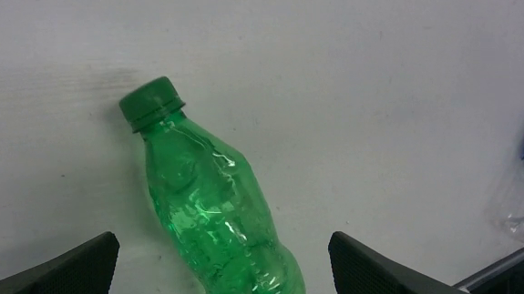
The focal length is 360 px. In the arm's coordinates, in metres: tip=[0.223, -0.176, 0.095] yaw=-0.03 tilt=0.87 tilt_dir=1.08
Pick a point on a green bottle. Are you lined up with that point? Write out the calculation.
Green bottle: at (210, 222)
Where the gripper would land if lowered straight down: (173, 232)
Gap right in the image ≈ 0.016 m
Gap up in the image ≈ 0.006 m
Image right, in the arm's axes = (cos(yaw), sin(yaw)) = (cos(-0.03), sin(-0.03)) = (1.000, -0.030)
Image up, in the arm's axes = (-sin(yaw), cos(yaw)) = (0.030, 1.000)
Move = gap right · image right + gap up · image up = 0.016 · (1.000, -0.030) + 0.006 · (0.030, 1.000) = (0.016, 0.006) m
Target = tip + move = (0.223, -0.176) + (0.016, 0.006) = (0.239, -0.170) m
Distance to move = √(0.016² + 0.006²) = 0.017 m
Lined up (within 0.02 m)? 0.017 < 0.02, so yes
